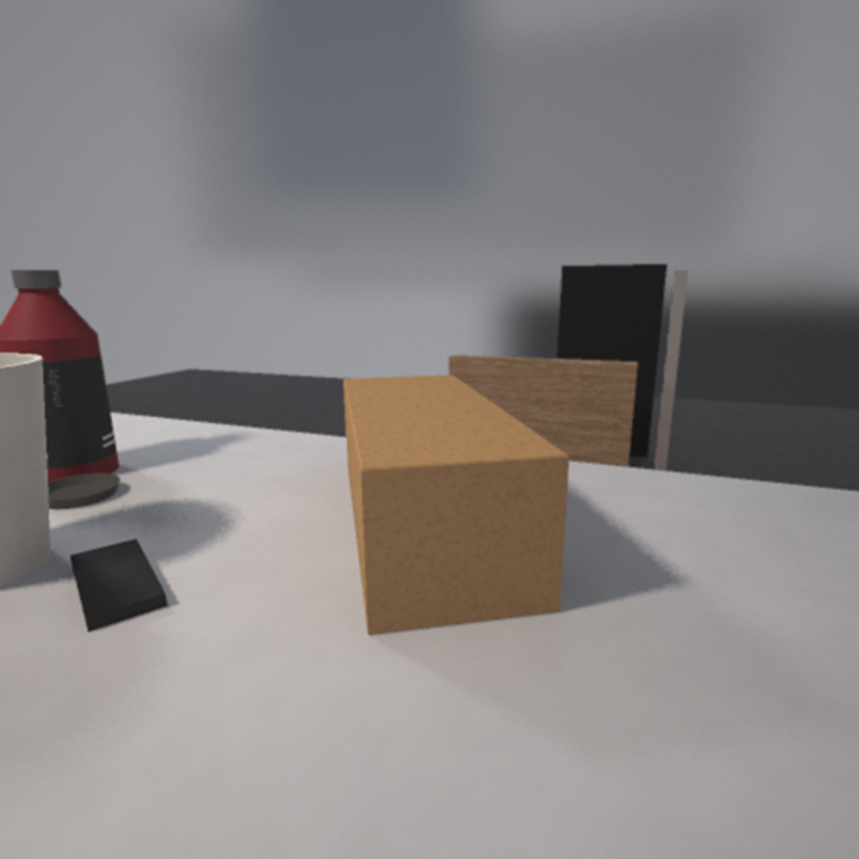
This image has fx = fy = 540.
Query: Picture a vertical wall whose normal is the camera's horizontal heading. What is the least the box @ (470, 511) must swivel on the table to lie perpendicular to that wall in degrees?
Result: 10 degrees
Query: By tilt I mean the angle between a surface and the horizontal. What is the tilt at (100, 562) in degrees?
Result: 0 degrees
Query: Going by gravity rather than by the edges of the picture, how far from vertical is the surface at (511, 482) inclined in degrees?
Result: 0 degrees
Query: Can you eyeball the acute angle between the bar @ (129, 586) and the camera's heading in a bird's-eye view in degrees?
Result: 37 degrees
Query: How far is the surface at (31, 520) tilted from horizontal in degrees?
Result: 83 degrees
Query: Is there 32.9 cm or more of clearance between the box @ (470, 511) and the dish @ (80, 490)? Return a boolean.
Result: false
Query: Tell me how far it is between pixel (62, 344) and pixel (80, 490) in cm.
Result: 10.9 cm
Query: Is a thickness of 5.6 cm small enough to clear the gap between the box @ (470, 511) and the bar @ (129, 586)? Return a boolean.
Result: true
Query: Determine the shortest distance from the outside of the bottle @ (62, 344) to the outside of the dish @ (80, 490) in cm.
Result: 0.4 cm
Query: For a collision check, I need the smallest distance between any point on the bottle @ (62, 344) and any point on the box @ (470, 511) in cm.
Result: 19.4 cm
